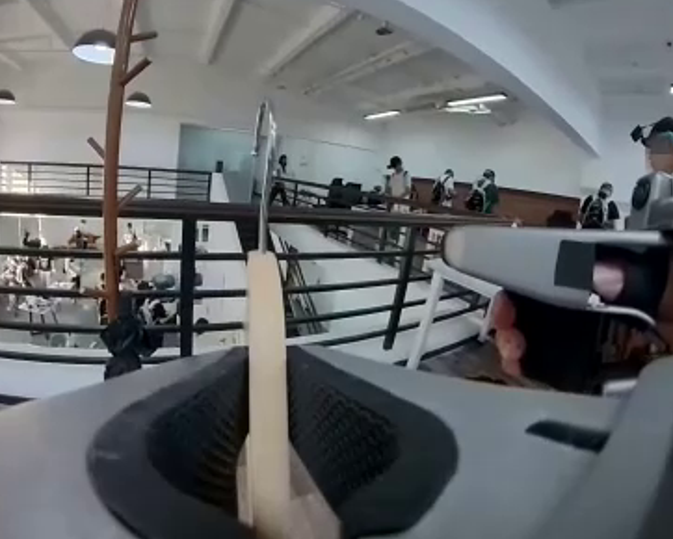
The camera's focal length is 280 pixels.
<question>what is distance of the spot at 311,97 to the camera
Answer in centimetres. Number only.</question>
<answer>650</answer>
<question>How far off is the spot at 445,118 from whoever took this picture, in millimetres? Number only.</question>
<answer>6552</answer>
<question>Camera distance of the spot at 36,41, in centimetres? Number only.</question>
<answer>213</answer>
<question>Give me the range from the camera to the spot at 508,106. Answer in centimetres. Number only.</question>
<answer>535</answer>
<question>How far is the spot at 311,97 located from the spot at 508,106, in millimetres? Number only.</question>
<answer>4729</answer>
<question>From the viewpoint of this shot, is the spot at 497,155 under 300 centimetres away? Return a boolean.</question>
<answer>False</answer>
